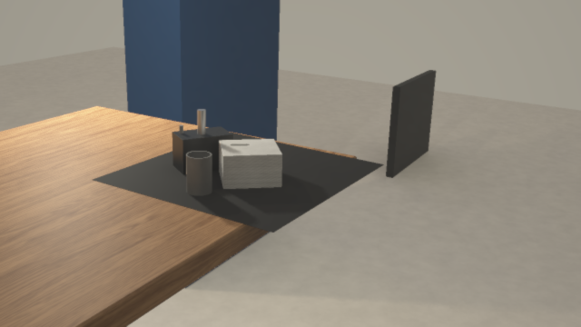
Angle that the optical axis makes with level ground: 19°
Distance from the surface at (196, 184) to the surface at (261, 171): 3.3 inches
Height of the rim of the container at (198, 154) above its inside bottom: 1.6 inches
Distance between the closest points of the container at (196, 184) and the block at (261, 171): 0.6 inches
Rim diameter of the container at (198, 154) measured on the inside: 1.1 inches
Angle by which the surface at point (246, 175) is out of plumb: 0°
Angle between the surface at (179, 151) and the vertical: 0°
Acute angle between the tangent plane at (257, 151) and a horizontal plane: 1°
